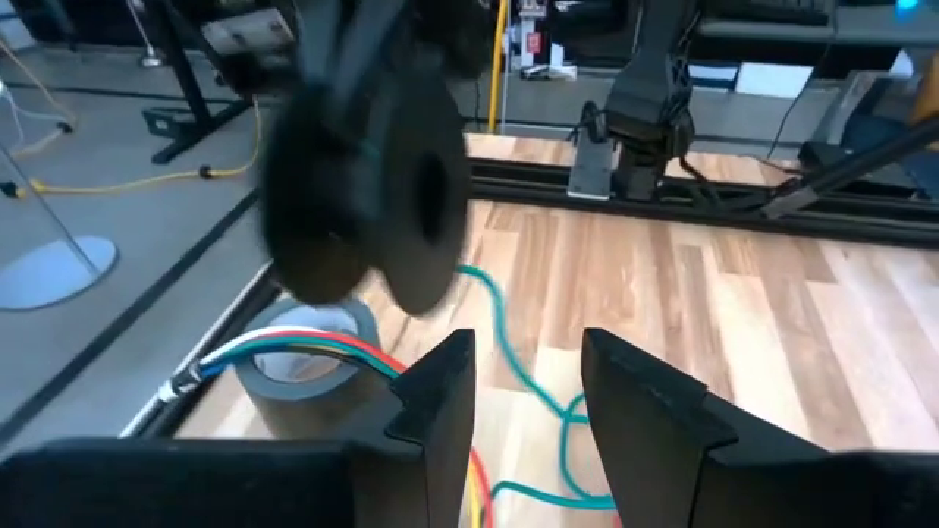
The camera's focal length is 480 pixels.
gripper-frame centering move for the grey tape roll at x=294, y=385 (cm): left: 13.5; down: 13.2
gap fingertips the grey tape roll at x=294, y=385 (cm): 26.2
